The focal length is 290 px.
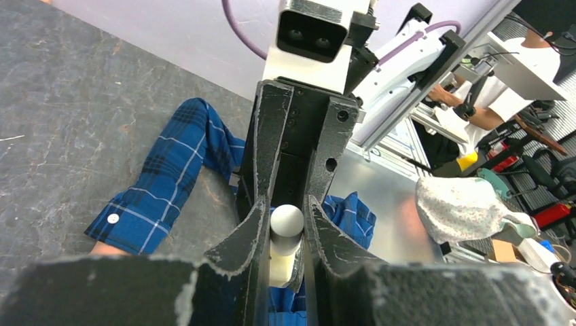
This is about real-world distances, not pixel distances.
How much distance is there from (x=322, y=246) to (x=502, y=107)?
153.1cm

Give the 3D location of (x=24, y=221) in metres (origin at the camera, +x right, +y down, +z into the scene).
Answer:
(-0.335, 0.072, 0.363)

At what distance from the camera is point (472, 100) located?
1.218 metres

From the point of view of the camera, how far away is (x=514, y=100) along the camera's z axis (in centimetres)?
124.4

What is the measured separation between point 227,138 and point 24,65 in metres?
0.365

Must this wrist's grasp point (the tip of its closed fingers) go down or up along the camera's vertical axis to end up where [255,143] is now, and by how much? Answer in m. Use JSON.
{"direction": "up", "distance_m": 0.032}

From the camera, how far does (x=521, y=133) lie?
3.507 meters

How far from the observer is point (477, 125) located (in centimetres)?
138.2

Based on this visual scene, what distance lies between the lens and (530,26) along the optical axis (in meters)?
0.735

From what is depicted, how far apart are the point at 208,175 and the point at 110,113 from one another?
0.208m

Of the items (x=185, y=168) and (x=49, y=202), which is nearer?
(x=49, y=202)

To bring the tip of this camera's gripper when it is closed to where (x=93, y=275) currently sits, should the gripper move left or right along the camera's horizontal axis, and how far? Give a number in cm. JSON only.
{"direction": "left", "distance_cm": 2.1}

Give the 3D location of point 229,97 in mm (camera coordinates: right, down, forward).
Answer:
(-158, -166, 732)

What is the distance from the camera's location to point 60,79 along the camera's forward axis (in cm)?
52.0

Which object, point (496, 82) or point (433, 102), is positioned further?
point (433, 102)

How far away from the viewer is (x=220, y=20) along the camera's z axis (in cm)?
67.4

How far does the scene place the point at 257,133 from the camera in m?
0.190

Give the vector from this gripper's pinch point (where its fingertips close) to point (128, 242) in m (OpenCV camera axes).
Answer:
(-0.201, 0.079, 0.212)

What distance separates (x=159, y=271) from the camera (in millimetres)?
34

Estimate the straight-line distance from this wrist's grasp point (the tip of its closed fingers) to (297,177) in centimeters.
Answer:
7.1

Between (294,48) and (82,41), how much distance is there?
2.058ft

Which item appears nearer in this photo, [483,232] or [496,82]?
[483,232]

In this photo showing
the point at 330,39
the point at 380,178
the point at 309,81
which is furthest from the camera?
the point at 380,178

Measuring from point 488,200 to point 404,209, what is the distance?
0.654ft

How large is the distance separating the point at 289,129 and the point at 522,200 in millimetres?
4392

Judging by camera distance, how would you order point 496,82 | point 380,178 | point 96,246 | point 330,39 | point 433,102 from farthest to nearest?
1. point 433,102
2. point 496,82
3. point 380,178
4. point 96,246
5. point 330,39

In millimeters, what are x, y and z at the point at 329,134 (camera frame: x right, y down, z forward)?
(24, -19, 193)
